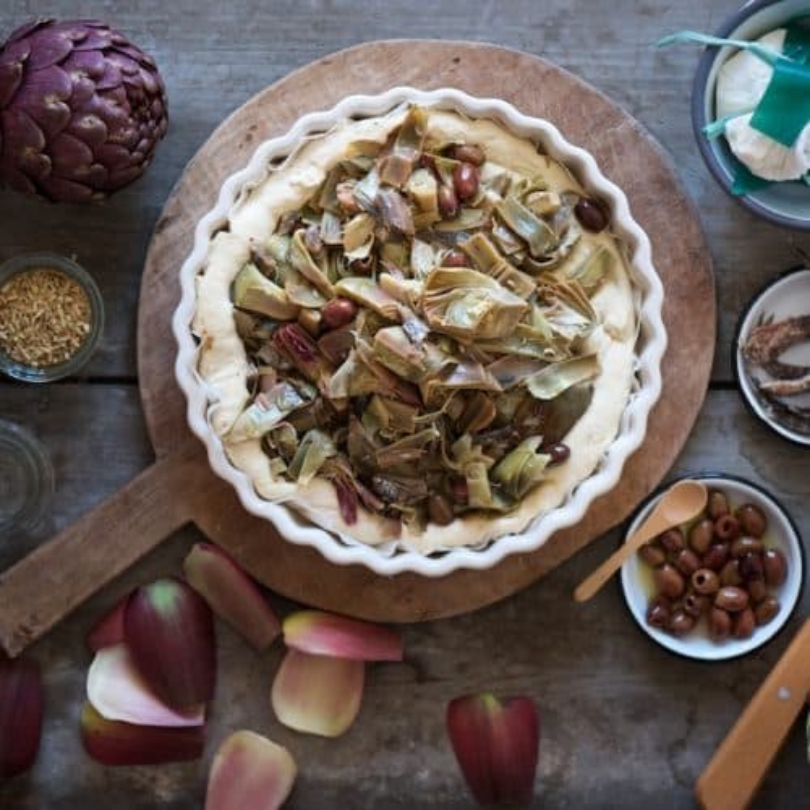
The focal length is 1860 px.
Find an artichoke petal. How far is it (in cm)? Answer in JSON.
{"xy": [470, 305], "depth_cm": 101.6}
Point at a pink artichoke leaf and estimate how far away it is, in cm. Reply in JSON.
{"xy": [172, 642], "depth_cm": 111.1}
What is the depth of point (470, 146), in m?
1.066
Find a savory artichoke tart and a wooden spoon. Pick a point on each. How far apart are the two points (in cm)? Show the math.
Savory artichoke tart: at (417, 331), depth ~ 101.9 cm
Wooden spoon: at (650, 528), depth ~ 110.1 cm
Gap in the image plane ~ 17.9 cm
Depth gap = 110.1 - 101.9 = 8.2 cm
Distance = sqrt(gap in the image plane**2 + depth gap**2) = sqrt(17.9**2 + 8.2**2) = 19.7 cm
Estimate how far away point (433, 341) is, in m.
1.024
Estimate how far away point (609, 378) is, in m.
1.054
